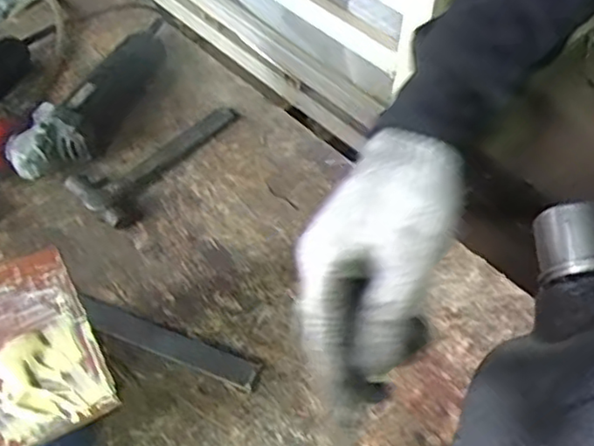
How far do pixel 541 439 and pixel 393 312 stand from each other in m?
0.121

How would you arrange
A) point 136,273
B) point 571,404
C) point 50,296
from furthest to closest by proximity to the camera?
point 136,273, point 50,296, point 571,404

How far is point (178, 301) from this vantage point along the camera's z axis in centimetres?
72.2

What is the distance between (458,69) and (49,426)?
36.5cm

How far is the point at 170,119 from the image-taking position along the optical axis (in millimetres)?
899

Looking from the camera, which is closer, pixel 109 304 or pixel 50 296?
pixel 50 296

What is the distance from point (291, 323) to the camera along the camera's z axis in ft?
2.296

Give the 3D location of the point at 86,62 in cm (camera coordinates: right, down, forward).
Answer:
(-33.6, -25.6, 103.9)

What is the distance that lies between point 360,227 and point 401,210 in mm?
23

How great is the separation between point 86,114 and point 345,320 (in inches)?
23.77

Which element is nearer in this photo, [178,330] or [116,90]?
[178,330]

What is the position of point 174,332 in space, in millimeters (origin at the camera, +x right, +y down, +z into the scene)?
(-131, 117, 699)

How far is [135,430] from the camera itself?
63.6cm

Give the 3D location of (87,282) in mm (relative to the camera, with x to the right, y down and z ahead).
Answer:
(-237, 68, 738)

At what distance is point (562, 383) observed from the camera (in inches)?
14.60

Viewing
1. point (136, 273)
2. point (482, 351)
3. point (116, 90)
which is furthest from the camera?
point (116, 90)

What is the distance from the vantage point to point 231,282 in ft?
2.400

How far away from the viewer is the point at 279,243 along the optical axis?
0.763 m

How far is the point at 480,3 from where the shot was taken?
0.351 metres

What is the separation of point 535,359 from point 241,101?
0.607m

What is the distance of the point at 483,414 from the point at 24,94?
81.3 cm

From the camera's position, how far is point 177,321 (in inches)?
27.89

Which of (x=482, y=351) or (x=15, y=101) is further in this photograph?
(x=15, y=101)
